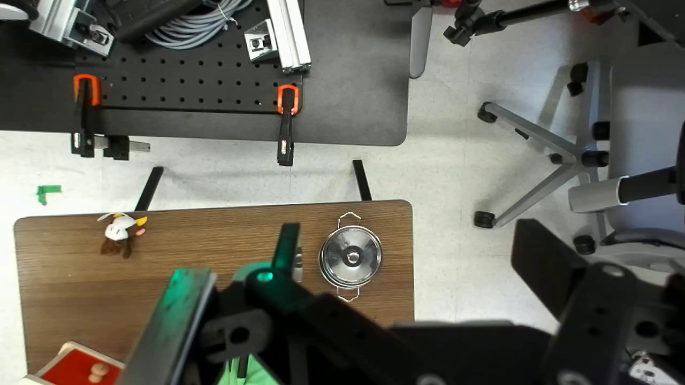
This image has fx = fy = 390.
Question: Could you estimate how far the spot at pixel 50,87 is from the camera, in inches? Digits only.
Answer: 21.2

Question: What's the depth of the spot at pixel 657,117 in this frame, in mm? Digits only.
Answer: 863

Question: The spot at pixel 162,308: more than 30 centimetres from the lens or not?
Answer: no

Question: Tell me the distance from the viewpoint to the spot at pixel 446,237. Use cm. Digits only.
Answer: 136.1

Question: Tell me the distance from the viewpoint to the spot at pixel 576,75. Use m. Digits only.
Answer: 1.308

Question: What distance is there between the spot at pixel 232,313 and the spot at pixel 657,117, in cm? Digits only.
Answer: 106.2

